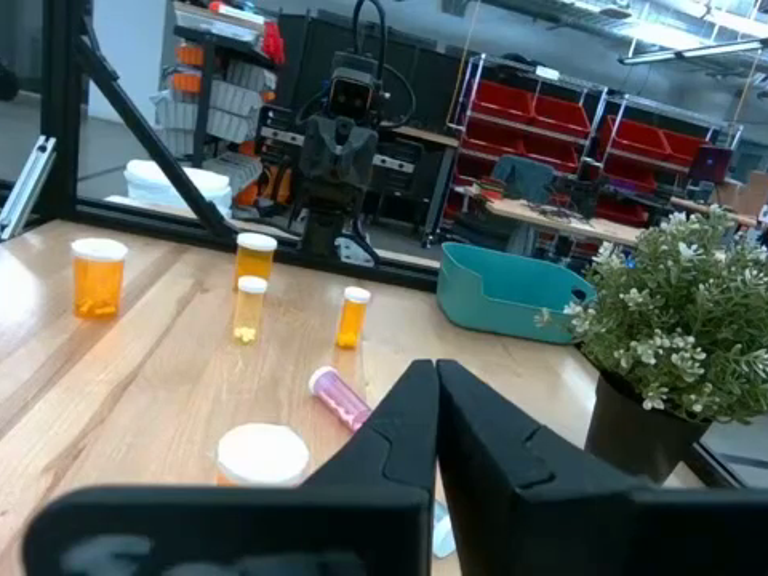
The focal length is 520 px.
(1) If this shot were displayed mirrored, like a selfie preview, is the white cap at column 260, row 450 on the right or left of the plant?
Solution: Right
(2) If a tape measure were stretched from the white cap at column 260, row 450 to the plant, which way would it unroll in the image, right or left?
Solution: Right
